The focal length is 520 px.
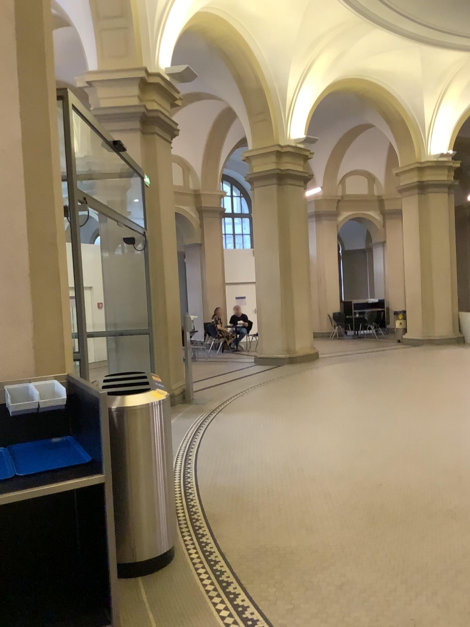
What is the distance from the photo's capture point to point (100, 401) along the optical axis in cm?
224

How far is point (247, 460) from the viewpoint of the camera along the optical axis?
474 centimetres

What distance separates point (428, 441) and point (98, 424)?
3.76 m

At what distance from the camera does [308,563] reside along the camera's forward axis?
2.95m

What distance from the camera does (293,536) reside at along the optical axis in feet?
10.8

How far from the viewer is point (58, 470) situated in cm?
217

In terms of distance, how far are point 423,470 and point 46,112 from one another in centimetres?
386

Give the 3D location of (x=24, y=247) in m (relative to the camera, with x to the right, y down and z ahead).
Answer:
(-1.16, -0.35, 2.83)

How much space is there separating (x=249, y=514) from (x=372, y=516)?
836mm

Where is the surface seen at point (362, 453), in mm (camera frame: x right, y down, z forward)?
(1165, 1304, 4773)

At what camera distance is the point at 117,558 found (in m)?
2.93

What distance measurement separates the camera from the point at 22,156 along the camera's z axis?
111 inches

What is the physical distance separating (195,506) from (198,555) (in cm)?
68

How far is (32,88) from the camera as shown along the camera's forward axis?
296cm

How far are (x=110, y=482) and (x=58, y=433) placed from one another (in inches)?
26.3

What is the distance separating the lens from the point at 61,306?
3141mm

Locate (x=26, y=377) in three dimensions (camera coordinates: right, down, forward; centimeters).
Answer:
(-115, 36, 286)

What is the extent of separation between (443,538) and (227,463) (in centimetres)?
204
